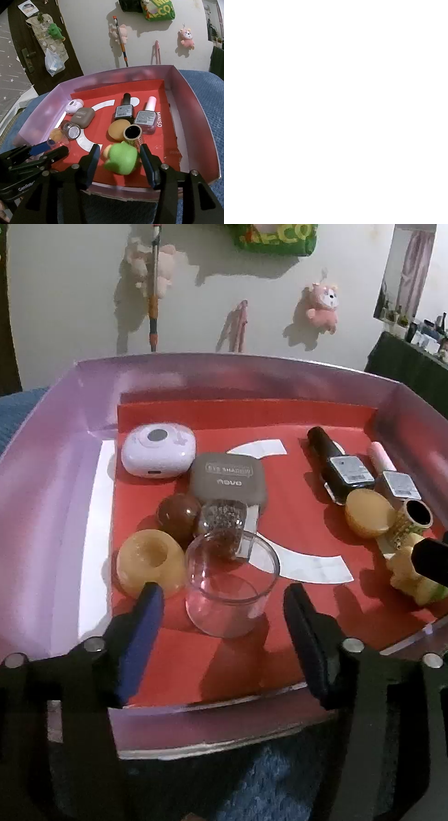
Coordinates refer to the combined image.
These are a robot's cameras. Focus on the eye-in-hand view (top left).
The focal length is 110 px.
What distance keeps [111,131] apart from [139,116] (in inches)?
2.05

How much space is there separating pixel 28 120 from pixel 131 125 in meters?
0.232

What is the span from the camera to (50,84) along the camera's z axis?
0.935 meters

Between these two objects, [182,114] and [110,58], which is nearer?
[182,114]

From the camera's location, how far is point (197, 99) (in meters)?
0.095

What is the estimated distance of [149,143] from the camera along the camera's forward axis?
0.146 m

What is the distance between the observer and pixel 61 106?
0.998 ft

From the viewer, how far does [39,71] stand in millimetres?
781

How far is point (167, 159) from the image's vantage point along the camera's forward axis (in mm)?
117

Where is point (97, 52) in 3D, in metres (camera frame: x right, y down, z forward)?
(-0.194, -0.779, 1.223)

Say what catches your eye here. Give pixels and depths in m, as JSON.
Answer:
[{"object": "gold tube", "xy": [133, 134], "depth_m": 0.140}, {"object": "orange puff", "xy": [118, 131], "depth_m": 0.161}]

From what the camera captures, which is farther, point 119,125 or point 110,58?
point 110,58

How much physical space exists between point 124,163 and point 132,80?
188 millimetres

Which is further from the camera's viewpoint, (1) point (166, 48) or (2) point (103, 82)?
(1) point (166, 48)

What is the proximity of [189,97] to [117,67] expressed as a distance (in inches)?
52.33

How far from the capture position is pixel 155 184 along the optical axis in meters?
0.057

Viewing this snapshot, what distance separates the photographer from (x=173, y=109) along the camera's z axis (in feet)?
0.580

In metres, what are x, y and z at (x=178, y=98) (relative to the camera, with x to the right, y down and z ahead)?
(0.122, -0.028, 0.167)
